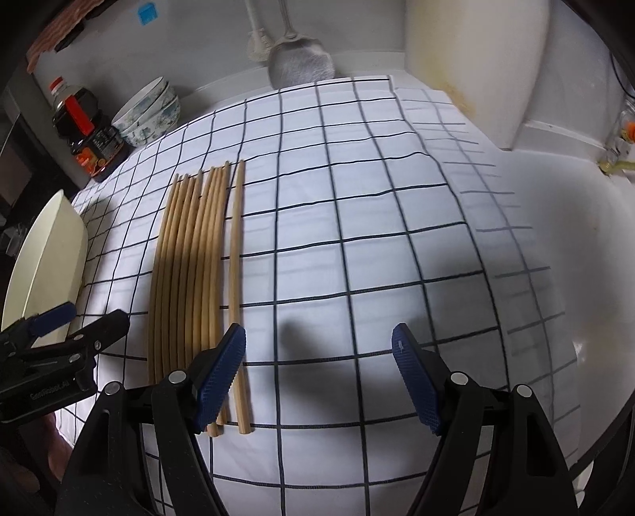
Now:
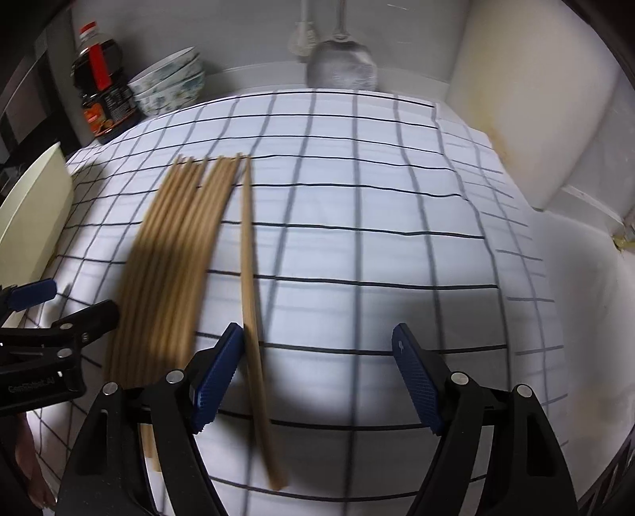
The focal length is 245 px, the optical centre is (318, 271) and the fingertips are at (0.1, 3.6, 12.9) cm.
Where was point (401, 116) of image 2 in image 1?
[360, 95]
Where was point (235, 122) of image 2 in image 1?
[218, 135]
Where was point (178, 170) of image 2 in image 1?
[179, 187]
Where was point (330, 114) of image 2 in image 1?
[298, 109]
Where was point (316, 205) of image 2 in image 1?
[298, 188]
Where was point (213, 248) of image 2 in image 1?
[223, 241]
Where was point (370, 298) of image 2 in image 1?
[353, 250]
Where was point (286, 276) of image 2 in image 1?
[283, 248]
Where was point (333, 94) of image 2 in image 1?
[297, 90]
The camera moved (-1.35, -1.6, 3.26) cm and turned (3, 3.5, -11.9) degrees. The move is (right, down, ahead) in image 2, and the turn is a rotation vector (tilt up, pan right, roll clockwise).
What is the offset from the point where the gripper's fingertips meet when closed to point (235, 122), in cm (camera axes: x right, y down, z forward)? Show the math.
Same point in image 1: (218, 135)
Lens distortion: too large to triangulate
Depth: about 22.3 cm
Right of the camera: about -9.1 cm
Down from the camera: about -16.4 cm
Offset = (right, down, depth) - fingertips = (-9.1, -16.4, 22.3) - (0.1, 3.6, 12.9) = (-9.2, -20.0, 9.4) cm
Between the fingers? no
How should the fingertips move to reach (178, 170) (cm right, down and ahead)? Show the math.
Same point in image 1: (179, 187)
Lens distortion: too large to triangulate
Depth: about 19.1 cm
Right of the camera: about -13.3 cm
Down from the camera: about -9.6 cm
Offset = (right, down, depth) - fingertips = (-13.3, -9.6, 19.1) - (0.1, 3.6, 12.9) = (-13.4, -13.2, 6.2) cm
Between the fingers? no
